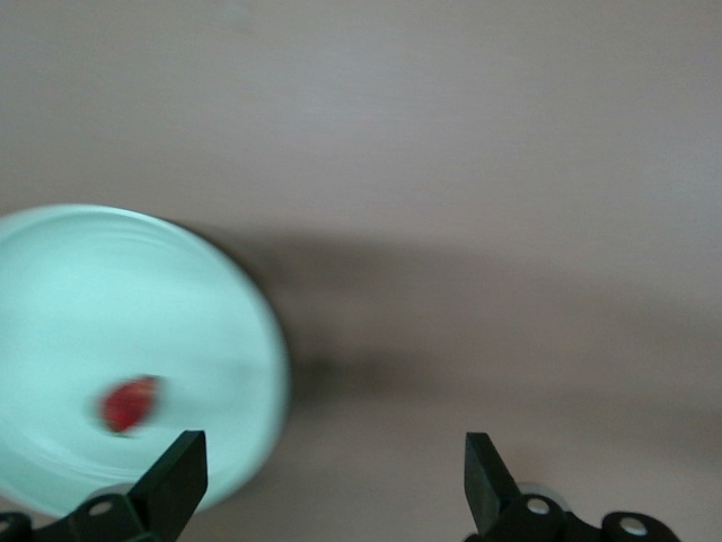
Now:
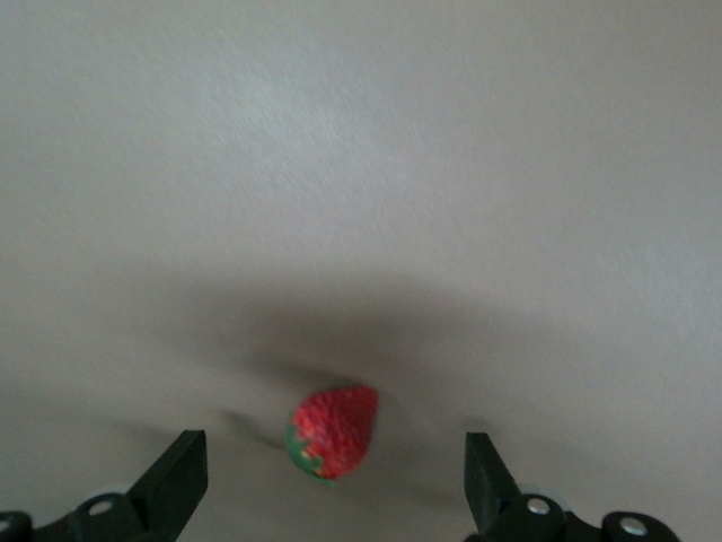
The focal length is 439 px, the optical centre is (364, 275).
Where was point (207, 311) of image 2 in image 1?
[660, 306]
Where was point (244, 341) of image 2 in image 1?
[681, 319]
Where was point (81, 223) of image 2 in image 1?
[589, 270]
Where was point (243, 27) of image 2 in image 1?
[679, 137]
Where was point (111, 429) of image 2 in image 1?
[607, 383]
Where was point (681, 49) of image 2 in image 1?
out of view
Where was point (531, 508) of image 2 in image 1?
on the gripper
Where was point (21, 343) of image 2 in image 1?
[557, 345]
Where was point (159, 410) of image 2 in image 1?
[633, 367]
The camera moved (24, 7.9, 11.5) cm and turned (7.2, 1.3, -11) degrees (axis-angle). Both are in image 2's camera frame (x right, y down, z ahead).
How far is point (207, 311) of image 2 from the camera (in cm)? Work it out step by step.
Match in image 1: (660, 306)
Lens distortion: small
Without the rotation = (660, 306) rotated by (-7.2, -1.3, 11) degrees = (636, 417)
Disparity in x = 636 − 207 = 429 px
Pixels from centre = 636 − 364 = 272 px
Depth = (focal length × move right − pixels from centre × move ahead) / disparity = (439 × 24 − 272 × 11.5) / 429 = (10536 − 3128) / 429 = 7408 / 429 = 17.3 cm
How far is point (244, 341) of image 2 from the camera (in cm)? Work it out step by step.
Match in image 1: (681, 319)
Lens distortion: small
Without the rotation = (681, 319) rotated by (-7.2, -1.3, 11) degrees = (656, 434)
Disparity in x = 656 − 244 = 412 px
Pixels from centre = 656 − 364 = 292 px
Depth = (focal length × move right − pixels from centre × move ahead) / disparity = (439 × 24 − 292 × 11.5) / 412 = (10536 − 3358) / 412 = 7178 / 412 = 17.4 cm
